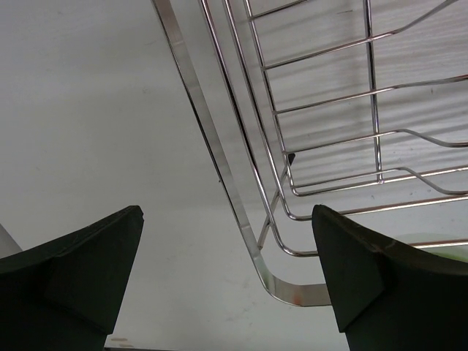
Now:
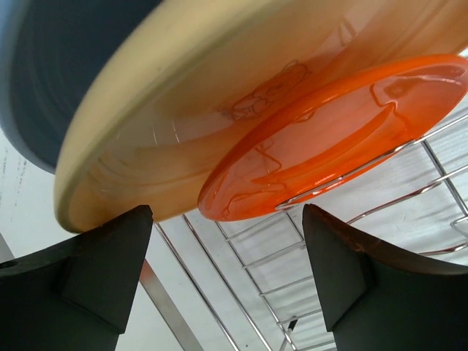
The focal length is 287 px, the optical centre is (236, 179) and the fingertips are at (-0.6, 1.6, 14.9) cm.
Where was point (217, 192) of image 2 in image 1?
out of view
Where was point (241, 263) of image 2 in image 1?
[259, 63]
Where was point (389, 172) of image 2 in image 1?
out of view
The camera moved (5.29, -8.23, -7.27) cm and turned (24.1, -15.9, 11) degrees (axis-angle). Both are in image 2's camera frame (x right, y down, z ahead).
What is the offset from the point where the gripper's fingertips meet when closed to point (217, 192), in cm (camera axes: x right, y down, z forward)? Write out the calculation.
Match in image 1: out of view, so can't triangulate
Estimated depth ≈ 14.2 cm
Right of the camera = (x - centre x) × depth / focal length = (217 - 236) × 14.2 / 287 = -0.9 cm
Down from the camera = (y - centre y) × depth / focal length = (192 - 179) × 14.2 / 287 = 0.6 cm
Offset = (right, down, depth) - fingertips = (-0.9, 0.6, 14.2) - (-0.6, 1.6, 14.9) = (-0.3, -1.0, -0.7) cm
Between the fingers? maybe
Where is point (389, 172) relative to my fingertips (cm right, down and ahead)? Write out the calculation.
Match in image 1: out of view, so can't triangulate
Estimated depth ≈ 22.2 cm
Right of the camera ≈ 12.0 cm
Down from the camera ≈ -0.5 cm
Offset = (right, down, depth) - fingertips = (12.0, -0.5, 22.2) - (-0.6, 1.6, 14.9) = (12.6, -2.1, 7.3) cm
Between the fingers? no
